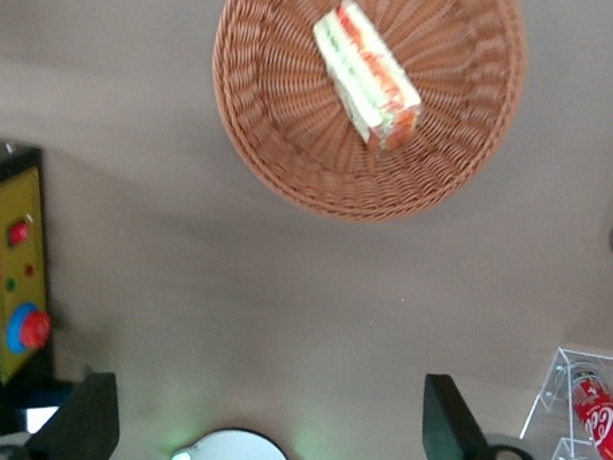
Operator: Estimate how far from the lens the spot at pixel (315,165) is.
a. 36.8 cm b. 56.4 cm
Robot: b
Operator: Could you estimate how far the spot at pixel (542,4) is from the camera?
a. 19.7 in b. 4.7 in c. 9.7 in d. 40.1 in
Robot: a
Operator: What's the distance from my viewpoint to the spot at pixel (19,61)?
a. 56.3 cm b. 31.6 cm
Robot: a
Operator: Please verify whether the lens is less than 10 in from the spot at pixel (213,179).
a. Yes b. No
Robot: b
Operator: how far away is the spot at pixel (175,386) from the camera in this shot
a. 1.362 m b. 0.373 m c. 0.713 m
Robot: c
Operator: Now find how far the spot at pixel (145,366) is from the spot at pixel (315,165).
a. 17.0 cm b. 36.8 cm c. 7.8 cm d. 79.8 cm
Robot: b
